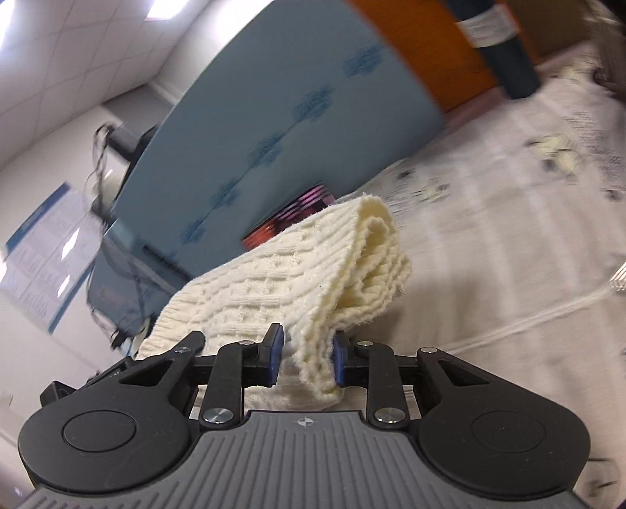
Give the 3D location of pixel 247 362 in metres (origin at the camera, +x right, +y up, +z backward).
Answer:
(-0.019, -0.034, -0.092)

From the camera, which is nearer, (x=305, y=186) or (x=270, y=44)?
(x=270, y=44)

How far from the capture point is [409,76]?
30.2cm

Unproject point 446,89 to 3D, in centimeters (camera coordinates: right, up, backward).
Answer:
(20.8, 25.1, -33.6)

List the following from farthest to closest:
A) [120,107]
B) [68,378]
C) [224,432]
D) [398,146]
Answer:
[120,107]
[68,378]
[398,146]
[224,432]

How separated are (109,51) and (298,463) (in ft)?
11.29

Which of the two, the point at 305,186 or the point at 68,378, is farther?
the point at 68,378

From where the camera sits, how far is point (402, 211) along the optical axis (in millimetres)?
310

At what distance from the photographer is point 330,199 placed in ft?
1.18

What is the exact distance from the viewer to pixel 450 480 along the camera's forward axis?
3.6 cm

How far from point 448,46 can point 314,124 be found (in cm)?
23.3

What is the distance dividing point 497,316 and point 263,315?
0.14 m

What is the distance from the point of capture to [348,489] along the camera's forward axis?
3.8cm

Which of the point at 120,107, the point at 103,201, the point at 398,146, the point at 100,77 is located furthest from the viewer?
the point at 120,107

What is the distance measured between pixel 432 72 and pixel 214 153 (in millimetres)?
332

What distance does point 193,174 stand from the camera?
383mm

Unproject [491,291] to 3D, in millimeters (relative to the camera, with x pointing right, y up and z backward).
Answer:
(124, -20, -164)

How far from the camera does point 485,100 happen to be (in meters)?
0.30

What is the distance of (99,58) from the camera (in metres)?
1.83

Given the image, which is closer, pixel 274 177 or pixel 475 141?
pixel 475 141

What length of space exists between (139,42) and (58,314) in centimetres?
294.0

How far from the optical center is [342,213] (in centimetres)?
14.9

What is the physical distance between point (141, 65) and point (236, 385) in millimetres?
4200
